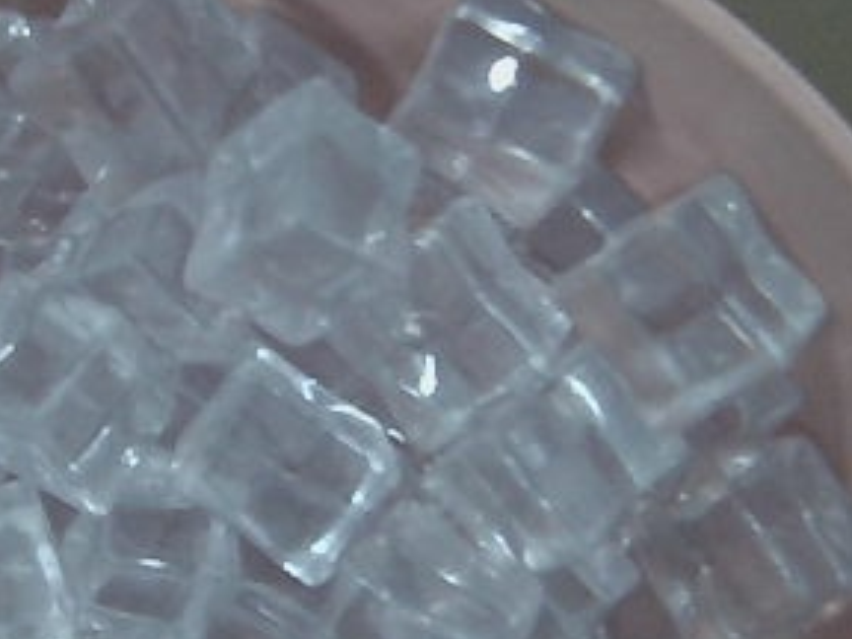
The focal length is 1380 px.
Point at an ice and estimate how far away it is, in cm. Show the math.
Position in the image: (513, 96)
Edges: (457, 186), (560, 20)
Span in the image = sqrt((560 - 457)**2 + (186 - 20)**2) = 195 px
Physical span ~ 2.4 cm
Depth = focal length * physical span / span in the image = 1380 * 2.4 / 195 = 17.0 cm
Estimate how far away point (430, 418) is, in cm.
18.1
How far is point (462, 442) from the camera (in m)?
0.18
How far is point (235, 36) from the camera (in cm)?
18.4
